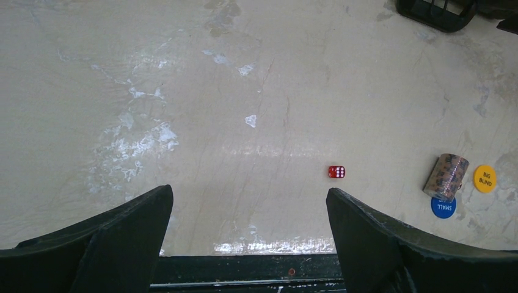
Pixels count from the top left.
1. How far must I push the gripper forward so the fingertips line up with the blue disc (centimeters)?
13.4
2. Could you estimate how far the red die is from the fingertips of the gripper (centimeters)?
25.2
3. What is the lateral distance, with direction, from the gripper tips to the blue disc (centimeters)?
right 30.7
